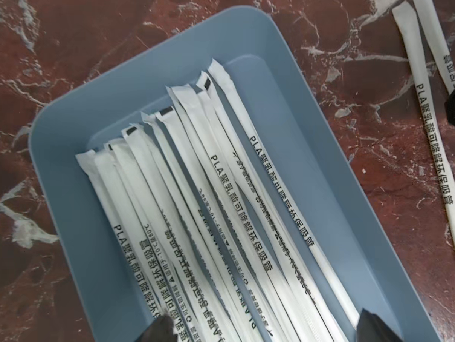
Should the TCP slide left or right to align with the shallow blue-grey plastic storage box @ (124, 85)?
Answer:
left
How much approach distance remains between the fingertips and the shallow blue-grey plastic storage box @ (124, 85)?
Answer:
13.5 cm
Per the end effector's camera, does it need to go up or down to point at the shallow blue-grey plastic storage box @ (124, 85)?
Answer:
up
